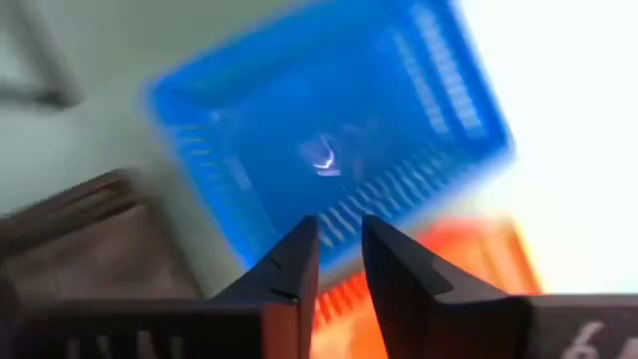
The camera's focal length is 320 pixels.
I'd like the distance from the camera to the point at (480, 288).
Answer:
5.9 centimeters
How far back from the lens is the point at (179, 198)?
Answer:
19.9 centimeters
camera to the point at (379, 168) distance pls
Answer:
21.7 centimeters
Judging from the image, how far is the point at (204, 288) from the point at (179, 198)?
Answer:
5.9 centimeters
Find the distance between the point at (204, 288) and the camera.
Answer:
20.4 centimeters
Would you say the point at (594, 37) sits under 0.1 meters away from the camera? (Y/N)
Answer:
N
